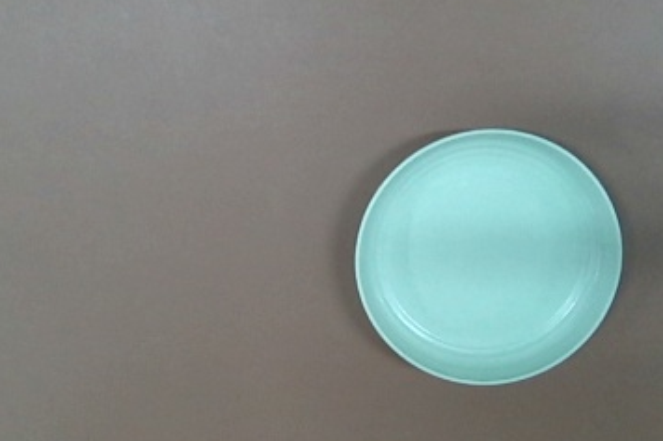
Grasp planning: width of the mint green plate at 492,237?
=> approx. 19.9 centimeters
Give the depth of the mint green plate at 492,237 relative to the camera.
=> approx. 56.2 centimeters
